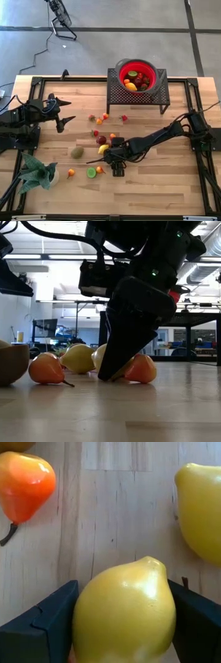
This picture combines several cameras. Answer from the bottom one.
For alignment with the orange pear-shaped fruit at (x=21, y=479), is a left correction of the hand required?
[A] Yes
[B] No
[A] Yes
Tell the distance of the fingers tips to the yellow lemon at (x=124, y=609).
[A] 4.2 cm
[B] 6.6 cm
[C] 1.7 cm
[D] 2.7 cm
[A] 4.2 cm
